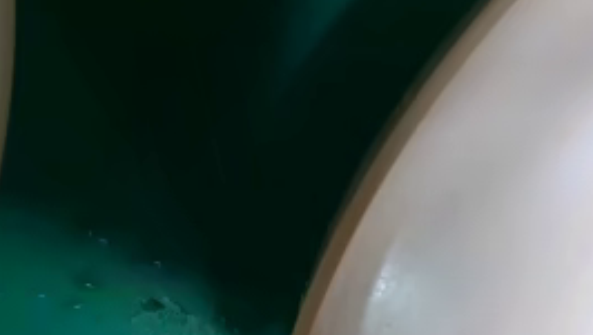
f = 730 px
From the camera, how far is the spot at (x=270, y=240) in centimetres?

Maybe 10.0 cm.

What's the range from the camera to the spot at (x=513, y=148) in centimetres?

About 9.3 cm.

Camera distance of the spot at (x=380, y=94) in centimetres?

It's about 9.2 cm away.

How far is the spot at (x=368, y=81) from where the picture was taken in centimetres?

It's 9.1 cm away.

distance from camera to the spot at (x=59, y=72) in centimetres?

I'd say 8.8 cm.

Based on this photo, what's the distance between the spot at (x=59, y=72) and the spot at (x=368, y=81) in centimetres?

Approximately 3.8 cm.

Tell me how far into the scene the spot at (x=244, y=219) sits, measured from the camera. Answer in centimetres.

It's 9.8 cm away.

